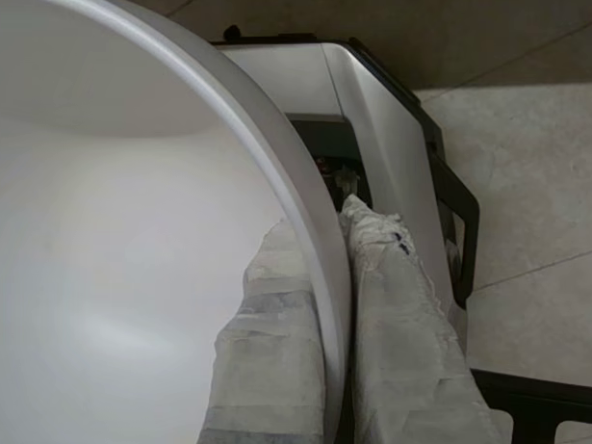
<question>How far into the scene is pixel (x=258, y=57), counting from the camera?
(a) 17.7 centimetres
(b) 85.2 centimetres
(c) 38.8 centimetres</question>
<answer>(b) 85.2 centimetres</answer>
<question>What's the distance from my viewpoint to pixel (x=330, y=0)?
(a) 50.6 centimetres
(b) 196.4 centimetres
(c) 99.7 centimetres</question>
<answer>(c) 99.7 centimetres</answer>
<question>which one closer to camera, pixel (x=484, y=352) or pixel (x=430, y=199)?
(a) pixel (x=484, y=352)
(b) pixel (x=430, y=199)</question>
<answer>(b) pixel (x=430, y=199)</answer>
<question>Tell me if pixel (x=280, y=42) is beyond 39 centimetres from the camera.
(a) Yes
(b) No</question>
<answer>(a) Yes</answer>
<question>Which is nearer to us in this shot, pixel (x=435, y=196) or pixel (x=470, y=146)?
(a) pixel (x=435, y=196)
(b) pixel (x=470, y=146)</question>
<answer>(a) pixel (x=435, y=196)</answer>
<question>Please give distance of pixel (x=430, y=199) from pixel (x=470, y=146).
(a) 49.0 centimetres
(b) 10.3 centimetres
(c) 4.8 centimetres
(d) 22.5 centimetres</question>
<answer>(d) 22.5 centimetres</answer>
